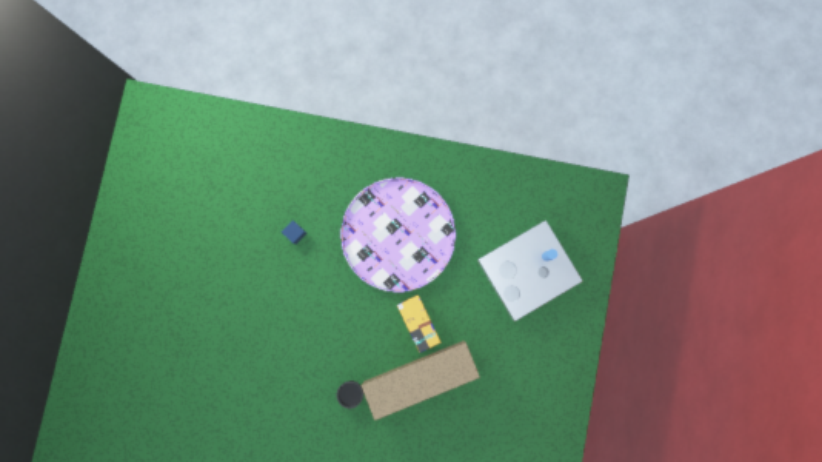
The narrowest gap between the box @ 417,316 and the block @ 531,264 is 0.13 metres.
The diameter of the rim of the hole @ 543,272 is 0.02 metres.
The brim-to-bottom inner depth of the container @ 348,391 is 0.02 metres.
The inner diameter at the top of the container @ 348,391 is 0.04 metres.
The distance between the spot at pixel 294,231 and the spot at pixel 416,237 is 0.22 metres.
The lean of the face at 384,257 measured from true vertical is 90 degrees.
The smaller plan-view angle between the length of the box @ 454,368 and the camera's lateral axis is 22 degrees.
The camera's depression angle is 83 degrees.
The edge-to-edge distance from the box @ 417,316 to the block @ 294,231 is 0.21 metres.
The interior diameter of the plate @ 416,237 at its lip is 0.21 metres.
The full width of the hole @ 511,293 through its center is 0.03 metres.
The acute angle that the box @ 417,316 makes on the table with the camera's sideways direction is 65 degrees.
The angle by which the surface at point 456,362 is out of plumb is 90 degrees.
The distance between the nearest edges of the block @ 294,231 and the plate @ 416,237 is 0.06 metres.
